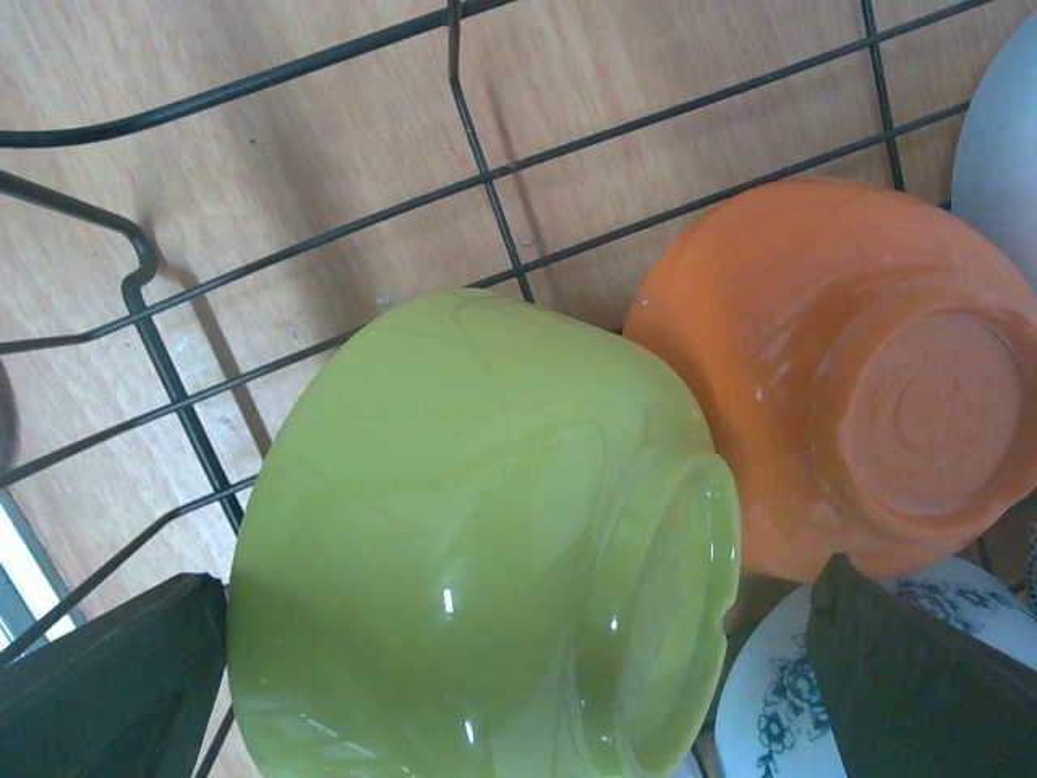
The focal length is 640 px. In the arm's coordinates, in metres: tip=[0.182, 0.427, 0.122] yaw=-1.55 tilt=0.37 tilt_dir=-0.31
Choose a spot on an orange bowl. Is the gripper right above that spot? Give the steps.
Orange bowl: at (843, 381)
Where the gripper would land: (517, 610)
Error right in the picture ≈ 0.075 m
Error up in the picture ≈ 0.030 m
Picture right, in the arm's axes = (cos(yaw), sin(yaw)) = (cos(-1.55), sin(-1.55)) = (0.021, -1.000)
Picture up, in the arm's axes = (-sin(yaw), cos(yaw)) = (1.000, 0.021)
Move = error right · picture right + error up · picture up = 0.075 · (0.021, -1.000) + 0.030 · (1.000, 0.021) = (0.032, -0.074) m
Goal = tip + move = (0.182, 0.427) + (0.032, -0.074) = (0.214, 0.353) m
Distance to move = √(0.032² + (-0.074)²) = 0.081 m
Lined up (within 0.02 m)? 0.081 ≥ 0.02, so no
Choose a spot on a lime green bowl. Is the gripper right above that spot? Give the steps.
Lime green bowl: at (470, 551)
Where the gripper would land: (517, 610)
Error right in the picture ≈ -0.008 m
Error up in the picture ≈ 0.014 m
Picture right, in the arm's axes = (cos(yaw), sin(yaw)) = (cos(-1.55), sin(-1.55)) = (0.021, -1.000)
Picture up, in the arm's axes = (-sin(yaw), cos(yaw)) = (1.000, 0.021)
Move = error right · picture right + error up · picture up = -0.008 · (0.021, -1.000) + 0.014 · (1.000, 0.021) = (0.014, 0.008) m
Goal = tip + move = (0.182, 0.427) + (0.014, 0.008) = (0.196, 0.435) m
Distance to move = √(0.014² + 0.008²) = 0.016 m
Lined up (within 0.02 m)? 0.016 < 0.02, so yes
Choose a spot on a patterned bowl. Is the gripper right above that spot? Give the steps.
Patterned bowl: at (762, 713)
Where the gripper would land: (517, 610)
Error right in the picture ≈ 0.082 m
Error up in the picture ≈ -0.073 m
Picture right, in the arm's axes = (cos(yaw), sin(yaw)) = (cos(-1.55), sin(-1.55)) = (0.021, -1.000)
Picture up, in the arm's axes = (-sin(yaw), cos(yaw)) = (1.000, 0.021)
Move = error right · picture right + error up · picture up = 0.082 · (0.021, -1.000) + (-0.073) · (1.000, 0.021) = (-0.071, -0.084) m
Goal = tip + move = (0.182, 0.427) + (-0.071, -0.084) = (0.111, 0.343) m
Distance to move = √((-0.071)² + (-0.084)²) = 0.110 m
Lined up (within 0.02 m)? 0.110 ≥ 0.02, so no
